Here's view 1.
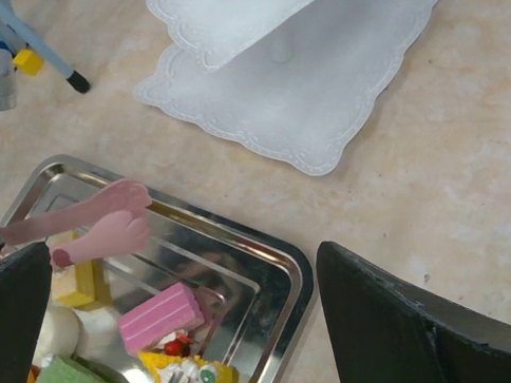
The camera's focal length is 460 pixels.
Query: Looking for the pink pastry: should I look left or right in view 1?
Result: left
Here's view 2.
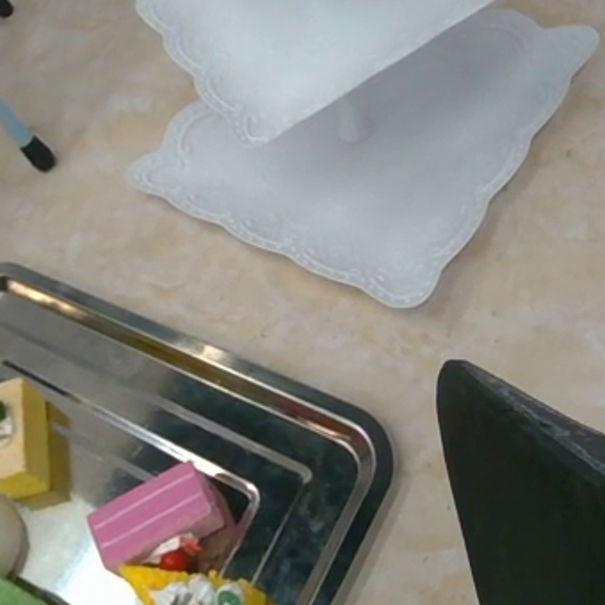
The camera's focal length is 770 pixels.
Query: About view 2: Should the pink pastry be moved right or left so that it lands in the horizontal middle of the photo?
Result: right
